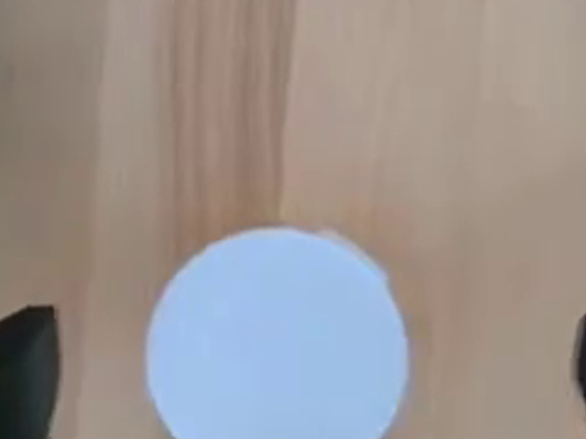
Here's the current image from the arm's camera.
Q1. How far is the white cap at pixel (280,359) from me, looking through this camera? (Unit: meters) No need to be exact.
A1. roughly 0.14 m

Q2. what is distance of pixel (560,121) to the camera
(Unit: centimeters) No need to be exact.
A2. roughly 21 cm

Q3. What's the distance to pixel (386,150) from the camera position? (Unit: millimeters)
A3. roughly 203 mm

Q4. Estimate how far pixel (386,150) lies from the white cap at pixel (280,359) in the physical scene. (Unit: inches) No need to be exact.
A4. roughly 3 in

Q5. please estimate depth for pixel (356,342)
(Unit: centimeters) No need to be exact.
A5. roughly 14 cm

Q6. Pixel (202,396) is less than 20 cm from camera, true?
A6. yes

